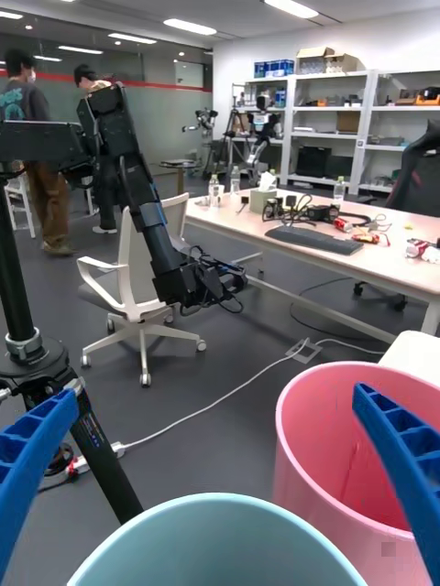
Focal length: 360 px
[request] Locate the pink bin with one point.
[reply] (320, 457)
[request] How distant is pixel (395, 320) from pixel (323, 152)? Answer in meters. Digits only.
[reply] 5.08
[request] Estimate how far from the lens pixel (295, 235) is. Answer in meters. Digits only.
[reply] 1.67
